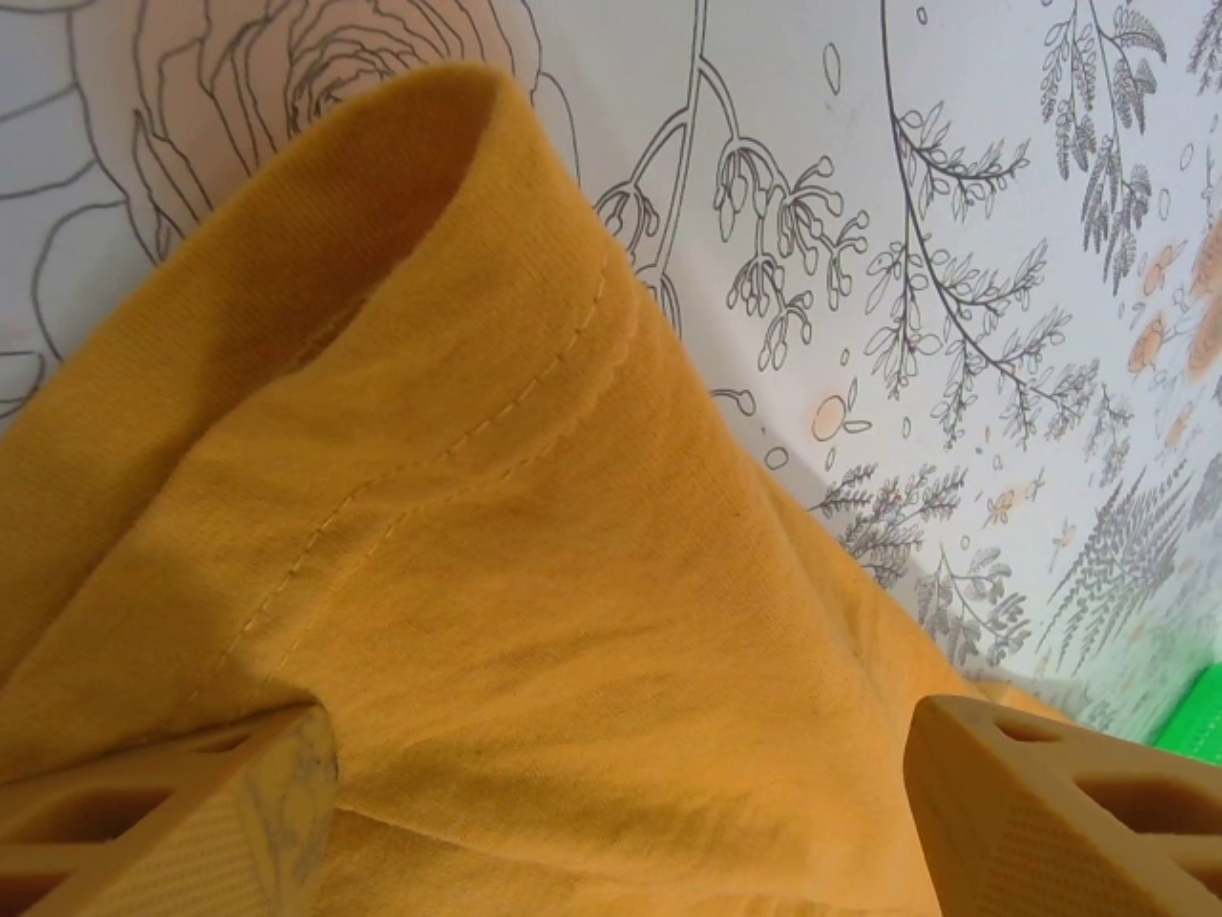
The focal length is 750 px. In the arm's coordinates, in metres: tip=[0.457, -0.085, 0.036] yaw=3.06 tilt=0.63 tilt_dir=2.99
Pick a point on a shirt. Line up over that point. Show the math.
Shirt: pixel (478, 574)
Where the gripper would land: (564, 681)
Error right in the picture ≈ -0.010 m
Error up in the picture ≈ 0.021 m
Picture right, in the arm's axes = (cos(yaw), sin(yaw)) = (cos(3.06), sin(3.06)) = (-0.997, 0.082)
Picture up, in the arm's axes = (-sin(yaw), cos(yaw)) = (-0.082, -0.997)
Move = error right · picture right + error up · picture up = -0.010 · (-0.997, 0.082) + 0.021 · (-0.082, -0.997) = (0.008, -0.022) m
New position = tip + move = (0.457, -0.085) + (0.008, -0.022) = (0.465, -0.107) m
Length of the move = √(0.008² + (-0.022)²) = 0.023 m
Lined up already (within 0.02 m)? 0.023 ≥ 0.02, so no
